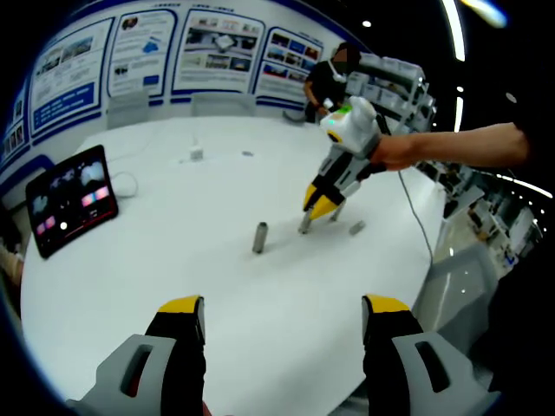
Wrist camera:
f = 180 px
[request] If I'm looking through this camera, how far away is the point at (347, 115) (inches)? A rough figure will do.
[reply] About 8 in.
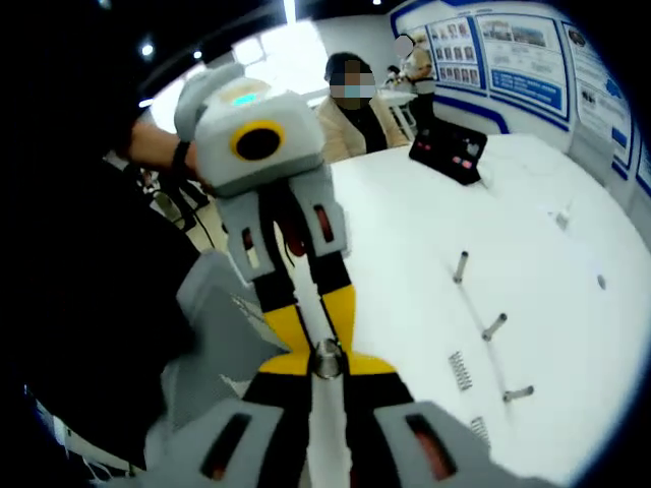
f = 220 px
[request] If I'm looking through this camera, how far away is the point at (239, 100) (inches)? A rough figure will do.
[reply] About 3 in.
